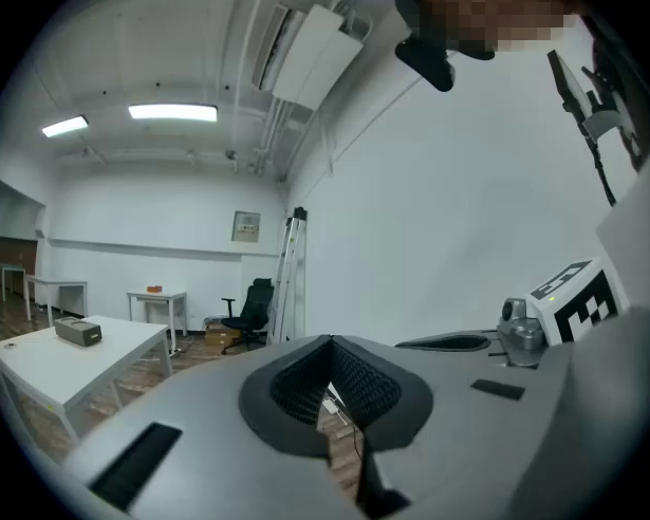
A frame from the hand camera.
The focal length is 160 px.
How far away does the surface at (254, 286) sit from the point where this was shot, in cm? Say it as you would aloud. two hundred sixty-three centimetres
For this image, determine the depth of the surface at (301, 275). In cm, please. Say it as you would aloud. one hundred ninety-six centimetres
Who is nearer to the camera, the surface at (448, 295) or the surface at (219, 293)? the surface at (448, 295)
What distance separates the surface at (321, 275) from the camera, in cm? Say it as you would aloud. one hundred fifty-one centimetres
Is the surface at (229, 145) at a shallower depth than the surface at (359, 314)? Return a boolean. false
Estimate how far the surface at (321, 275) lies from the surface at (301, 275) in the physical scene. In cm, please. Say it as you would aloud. fifty-two centimetres
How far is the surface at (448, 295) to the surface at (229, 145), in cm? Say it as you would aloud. three hundred forty-five centimetres
